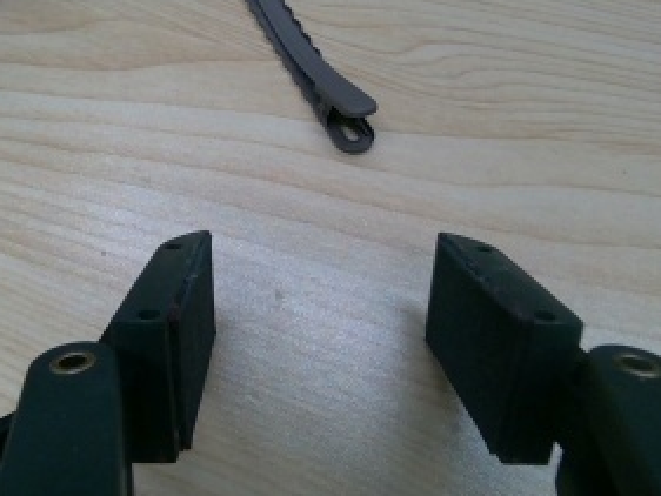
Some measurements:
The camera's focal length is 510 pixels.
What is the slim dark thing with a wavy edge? A hair clip
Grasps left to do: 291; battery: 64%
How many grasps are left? There are 291 grasps left to do.
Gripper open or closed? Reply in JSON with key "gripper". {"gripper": "open"}
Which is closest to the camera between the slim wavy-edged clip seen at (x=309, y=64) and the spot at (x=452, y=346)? spot at (x=452, y=346)
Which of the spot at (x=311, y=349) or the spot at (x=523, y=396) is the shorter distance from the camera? spot at (x=523, y=396)
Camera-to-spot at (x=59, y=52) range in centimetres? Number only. 14.7
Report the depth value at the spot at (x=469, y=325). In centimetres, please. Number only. 8.2
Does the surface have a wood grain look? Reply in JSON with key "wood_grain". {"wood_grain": "yes"}
